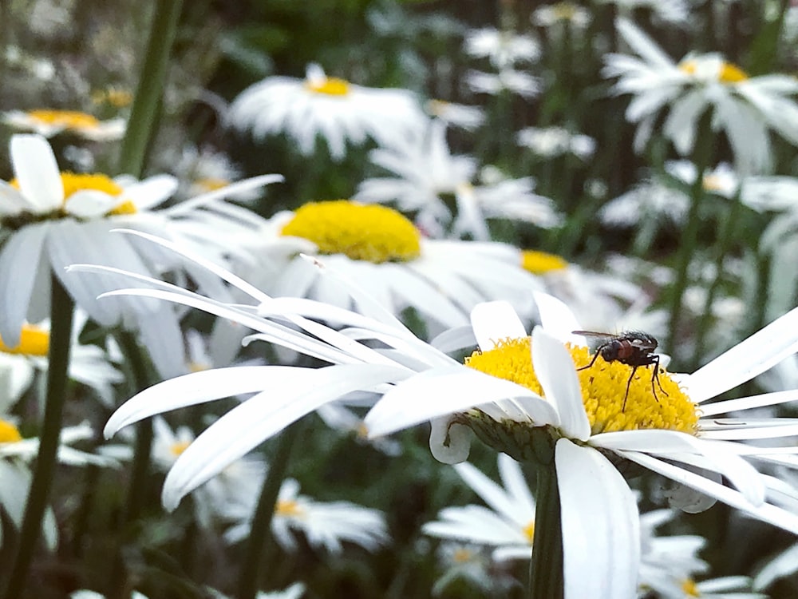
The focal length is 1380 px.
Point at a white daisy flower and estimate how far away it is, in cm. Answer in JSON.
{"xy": [387, 262], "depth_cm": 24.2}
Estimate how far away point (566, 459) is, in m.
0.159
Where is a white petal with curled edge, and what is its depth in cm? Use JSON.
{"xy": [267, 419], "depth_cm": 15.7}
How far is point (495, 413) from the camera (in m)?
0.166
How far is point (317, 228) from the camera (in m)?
0.239
